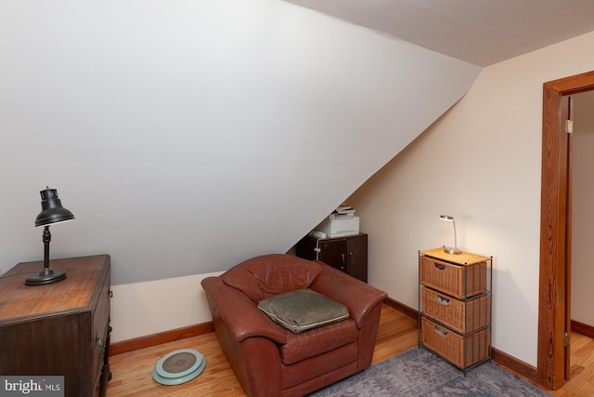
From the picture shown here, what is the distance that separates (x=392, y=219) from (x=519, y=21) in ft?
6.85

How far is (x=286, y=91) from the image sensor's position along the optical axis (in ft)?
5.79

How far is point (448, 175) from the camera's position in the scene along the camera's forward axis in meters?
2.71

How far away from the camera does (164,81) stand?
150 centimetres

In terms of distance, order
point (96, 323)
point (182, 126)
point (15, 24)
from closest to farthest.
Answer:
point (15, 24), point (96, 323), point (182, 126)

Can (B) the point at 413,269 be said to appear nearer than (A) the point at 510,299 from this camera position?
No

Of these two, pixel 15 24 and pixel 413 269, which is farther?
pixel 413 269

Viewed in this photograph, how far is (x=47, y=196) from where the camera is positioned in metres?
1.42

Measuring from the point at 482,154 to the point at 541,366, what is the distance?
156 centimetres

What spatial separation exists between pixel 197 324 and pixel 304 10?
2706mm

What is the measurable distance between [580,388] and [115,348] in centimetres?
348

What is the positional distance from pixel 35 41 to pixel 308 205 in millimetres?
1985

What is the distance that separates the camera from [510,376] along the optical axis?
219 centimetres

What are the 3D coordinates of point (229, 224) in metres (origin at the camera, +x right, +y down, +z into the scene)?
(-0.56, 0.22, 2.51)

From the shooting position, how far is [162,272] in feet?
8.69

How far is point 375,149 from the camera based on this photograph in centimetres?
246

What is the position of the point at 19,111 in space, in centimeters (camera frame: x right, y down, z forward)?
(-126, -40, 137)

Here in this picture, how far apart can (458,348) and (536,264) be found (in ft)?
2.68

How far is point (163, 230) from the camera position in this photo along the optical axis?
7.45 feet

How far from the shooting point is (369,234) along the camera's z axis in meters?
3.69

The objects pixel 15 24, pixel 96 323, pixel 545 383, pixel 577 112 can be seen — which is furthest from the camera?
pixel 577 112

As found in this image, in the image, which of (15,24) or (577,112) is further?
(577,112)

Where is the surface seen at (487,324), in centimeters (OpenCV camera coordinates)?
(147, 97, 232)
